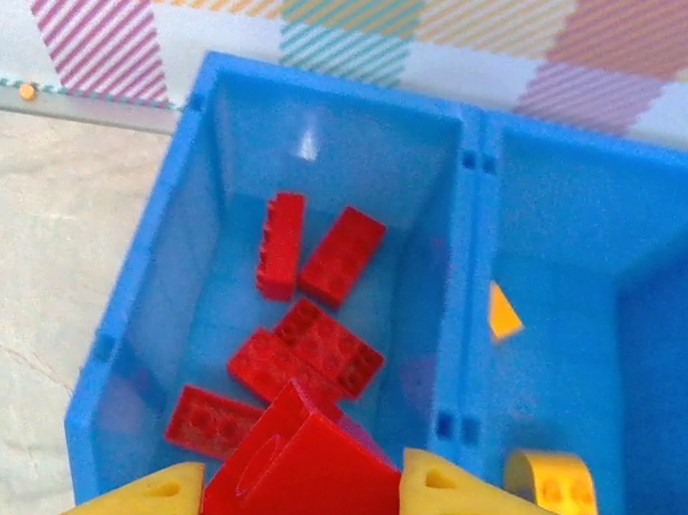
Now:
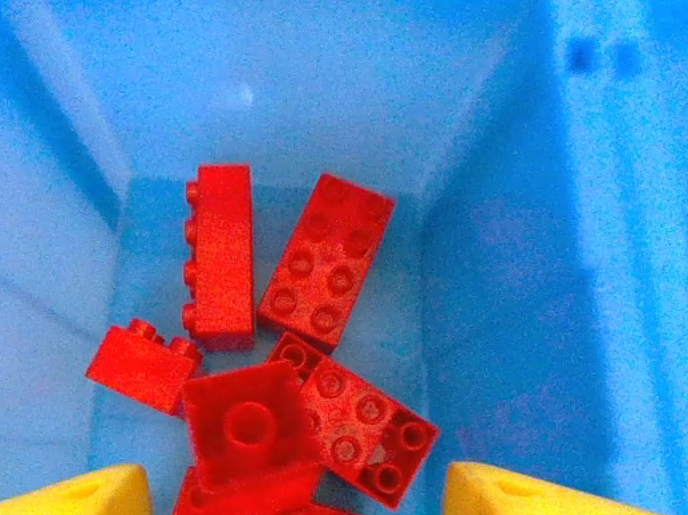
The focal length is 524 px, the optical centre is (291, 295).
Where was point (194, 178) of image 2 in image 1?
[273, 199]
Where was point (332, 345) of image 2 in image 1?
[338, 300]
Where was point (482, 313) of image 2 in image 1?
[418, 283]
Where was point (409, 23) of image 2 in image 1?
[397, 133]
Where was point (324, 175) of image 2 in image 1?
[348, 207]
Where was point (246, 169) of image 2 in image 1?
[303, 197]
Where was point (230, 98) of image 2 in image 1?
[299, 158]
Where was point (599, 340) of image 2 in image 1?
[448, 276]
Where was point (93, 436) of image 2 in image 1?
[192, 335]
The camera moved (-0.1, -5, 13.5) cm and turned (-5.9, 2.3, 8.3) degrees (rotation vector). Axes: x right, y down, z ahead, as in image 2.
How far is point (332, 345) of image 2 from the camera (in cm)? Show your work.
In image 1: (338, 300)
Lens distortion: small
With the camera's turn undone = (338, 300) rotated by (5.9, -2.3, -8.3) degrees = (313, 241)
Disparity in y = 241 - 345 = -104 px
Pixels from centre = 241 - 295 = -54 px
Depth = (focal length * move down - pixels from centre * move ahead) / disparity = (524 * (-5) - (-54) * 13.5) / (-104) = (-2620 - (-729)) / (-104) = -1891 / (-104) = 18.2 cm
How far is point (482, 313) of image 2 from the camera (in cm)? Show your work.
In image 1: (418, 283)
Lens distortion: small
With the camera's turn undone = (418, 283) rotated by (5.9, -2.3, -8.3) degrees = (390, 212)
Disparity in y = 212 - 313 = -101 px
Pixels from centre = 212 - 295 = -83 px
Depth = (focal length * move down - pixels from centre * move ahead) / disparity = (524 * (-5) - (-83) * 13.5) / (-101) = (-2620 - (-1120.5)) / (-101) = -1499.5 / (-101) = 14.8 cm
